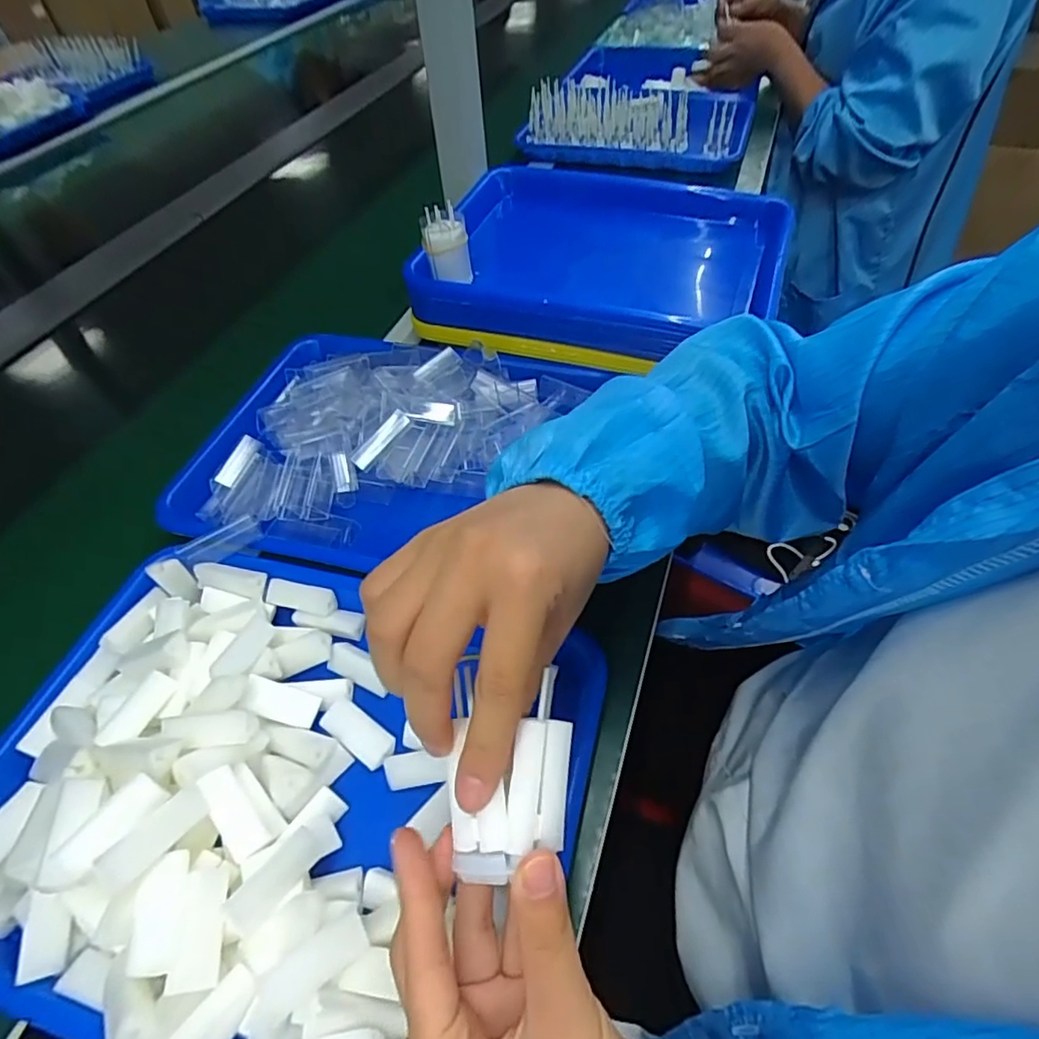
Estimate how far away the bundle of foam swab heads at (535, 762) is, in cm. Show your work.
Edge pixels: (476, 658), (459, 879)
True size ≈ 8.2 cm
Size in pixels = sqrt((476 - 459)^2 + (879 - 658)^2) = 222 px
Focal length ≈ 580 px
Distance = focal length * true size / size in pixels = 580 * 8.2 / 222 = 21.4 cm
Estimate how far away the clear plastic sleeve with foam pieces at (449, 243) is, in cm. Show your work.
Edge pixels: (448, 201), (460, 283)
True size ≈ 7.6 cm
Size in pixels = sqrt((460 - 448)^2 + (283 - 201)^2) = 83 px
Distance = focal length * true size / size in pixels = 580 * 7.6 / 83 = 53.1 cm
